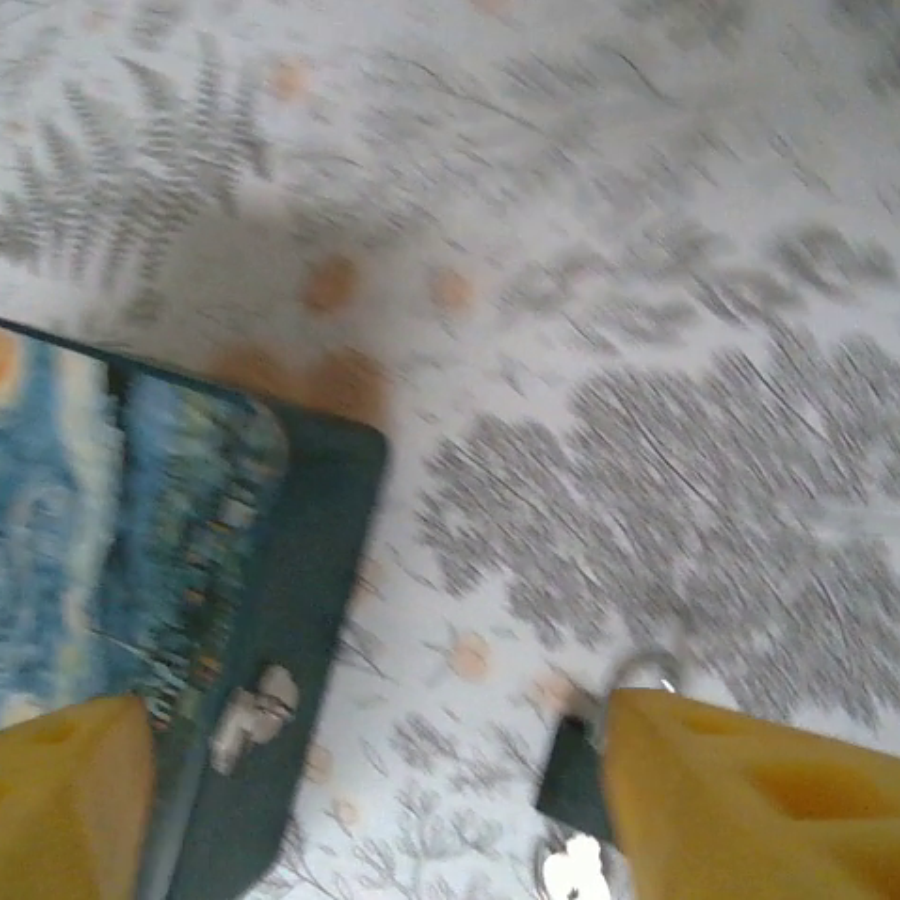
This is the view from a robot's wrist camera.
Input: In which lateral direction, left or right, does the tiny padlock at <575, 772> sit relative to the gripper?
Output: right
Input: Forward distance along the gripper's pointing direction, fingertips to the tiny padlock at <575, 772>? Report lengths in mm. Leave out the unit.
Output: 80
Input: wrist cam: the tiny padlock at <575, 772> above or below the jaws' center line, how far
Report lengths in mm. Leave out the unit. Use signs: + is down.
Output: 100
